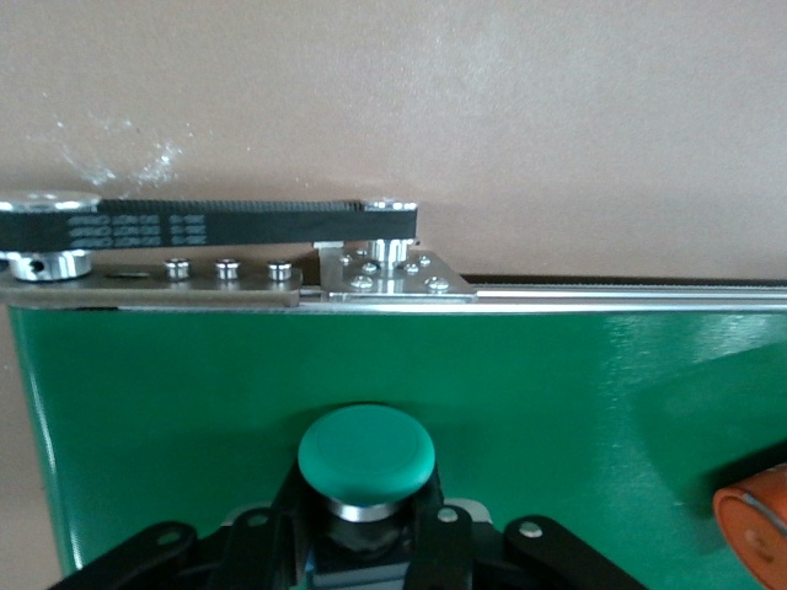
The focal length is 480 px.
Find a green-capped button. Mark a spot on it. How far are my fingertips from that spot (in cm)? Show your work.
Where the fingertips would meet: pixel (367, 480), depth ≈ 16.4 cm
Green-capped button: pixel (364, 455), depth ≈ 13.3 cm
Forward = object depth - fingertip depth = 13.3 - 16.4 = -3.1 cm
Right of the fingertips ≈ 0.1 cm
Down from the fingertips ≈ -1.9 cm
Straight-line distance = sqrt(forward^2 + right^2 + down^2) = sqrt((-3.1)^2 + 0.1^2 + (-1.9)^2) = 3.6 cm
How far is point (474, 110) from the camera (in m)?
0.20
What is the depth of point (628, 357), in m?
0.16
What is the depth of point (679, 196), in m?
0.23
